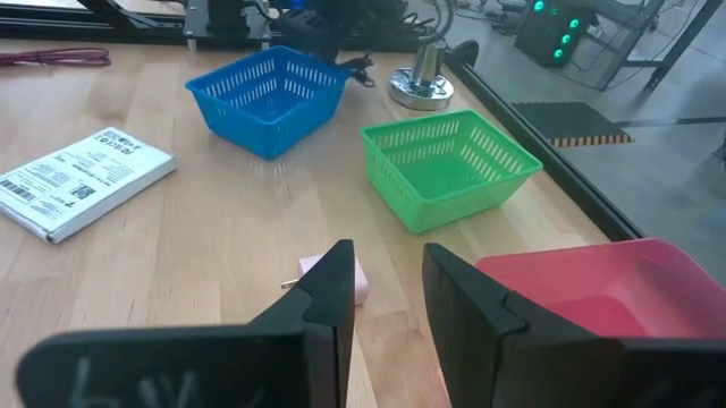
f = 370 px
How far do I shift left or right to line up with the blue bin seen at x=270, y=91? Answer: 13.4 centimeters left
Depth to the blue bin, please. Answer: 47.9 centimeters
